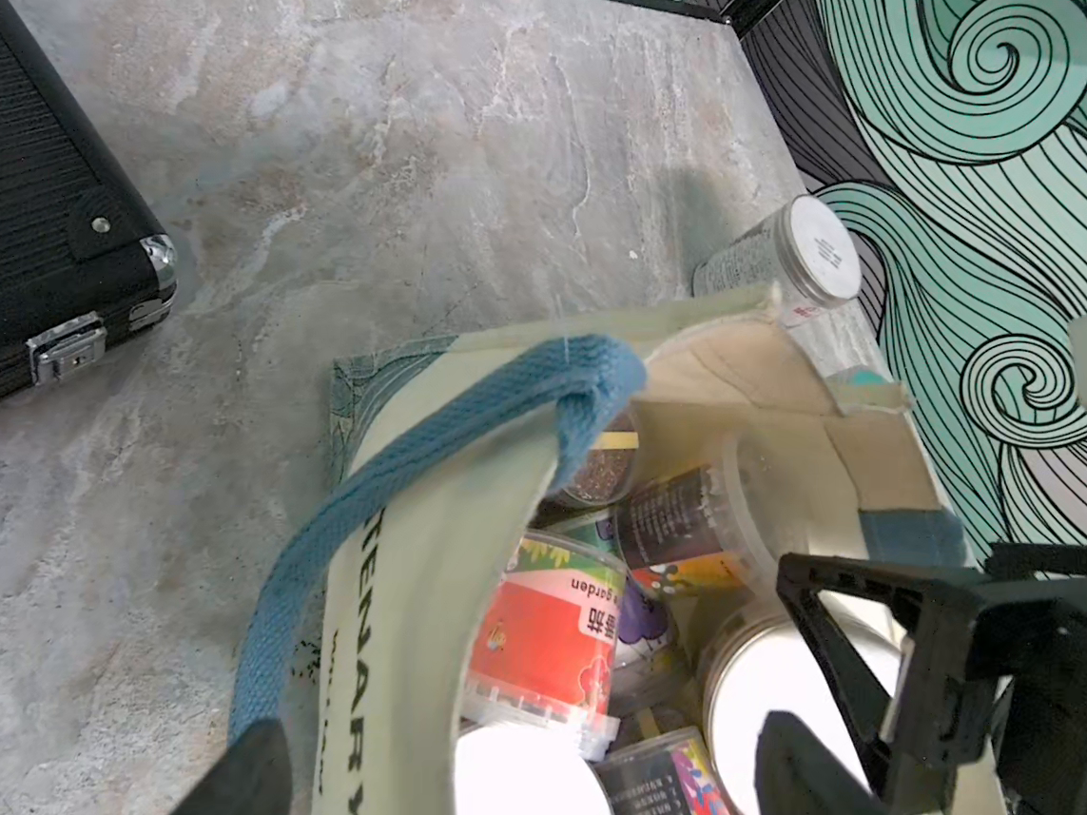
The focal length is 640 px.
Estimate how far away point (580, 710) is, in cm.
23.5
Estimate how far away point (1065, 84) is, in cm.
57.9
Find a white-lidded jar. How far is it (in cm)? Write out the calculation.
Pixel: (797, 251)
Endpoints: (749, 230), (810, 320)
Size in pixels = √((810 − 749)² + (320 − 230)²) = 109 px
Actual size ≈ 8.2 cm
Depth = focal length × actual size / size in pixels = 640 × 8.2 / 109 = 48.1 cm
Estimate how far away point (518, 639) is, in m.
0.241
